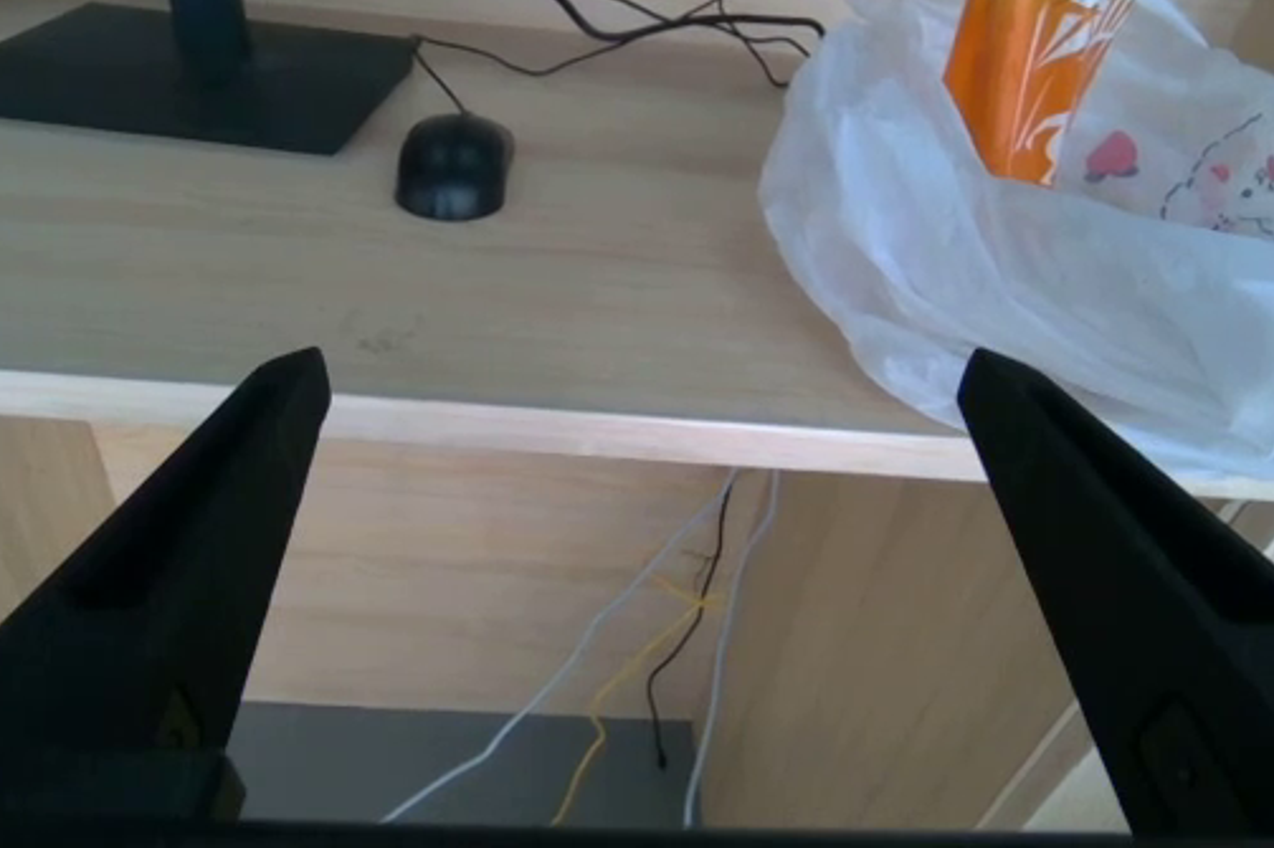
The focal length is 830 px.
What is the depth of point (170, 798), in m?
0.063
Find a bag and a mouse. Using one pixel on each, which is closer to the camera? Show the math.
Bag: pixel (1123, 267), depth ≈ 21.3 cm
Mouse: pixel (457, 165), depth ≈ 37.0 cm
Depths: 21.3 < 37.0
Answer: bag
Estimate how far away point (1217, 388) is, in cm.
19.4
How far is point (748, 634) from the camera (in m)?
0.884
